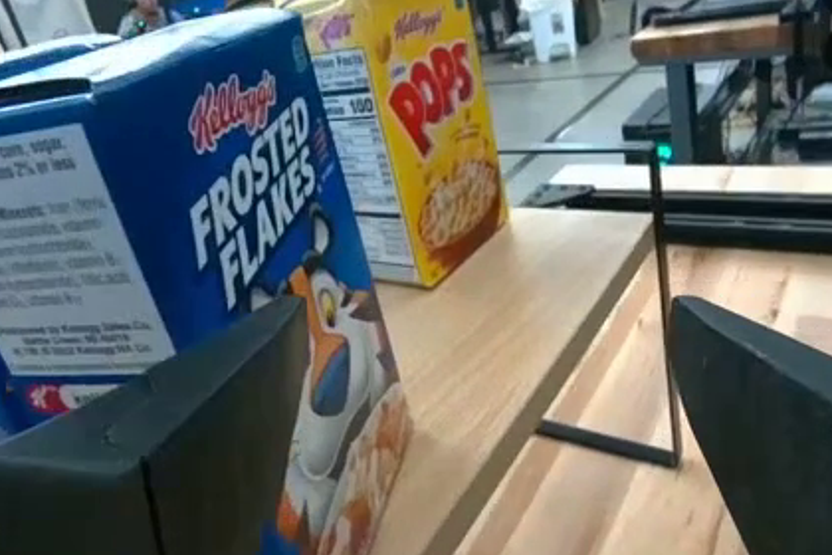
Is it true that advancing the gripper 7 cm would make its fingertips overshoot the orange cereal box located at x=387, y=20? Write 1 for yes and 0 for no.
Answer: 0
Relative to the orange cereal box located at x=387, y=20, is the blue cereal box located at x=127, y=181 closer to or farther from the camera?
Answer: closer
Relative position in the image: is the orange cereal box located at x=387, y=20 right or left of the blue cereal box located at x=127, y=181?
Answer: right
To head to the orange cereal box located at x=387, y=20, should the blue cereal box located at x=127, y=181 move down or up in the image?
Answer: up
